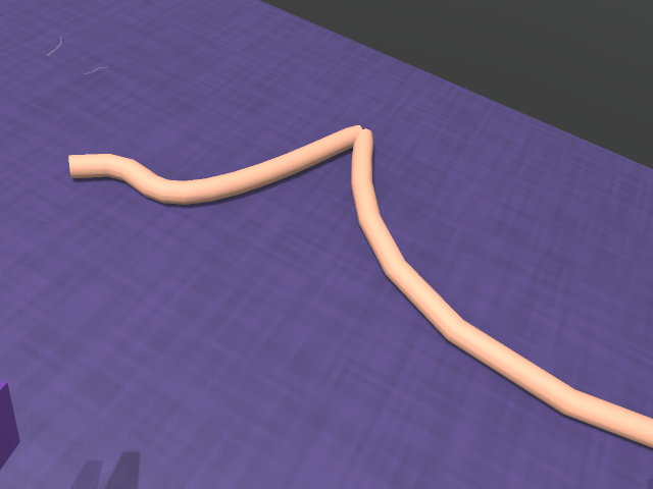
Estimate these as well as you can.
Query: Find the distance between the spot at pixel <8, 373> and the camera. Round it. Say it as you would aloud.
Result: thirteen centimetres
Query: depth of the spot at pixel <112, 242>
Round it. Say it as you would aloud.
Result: sixteen centimetres
Query: In terms of distance from the camera, does the spot at pixel <410, 86> exceed the spot at pixel <46, 370>? (Y/N)
Result: Y
Query: I'd like the distance from the camera to the spot at pixel <343, 5>. Round it. Say it as you would aloud.
Result: twenty-eight centimetres
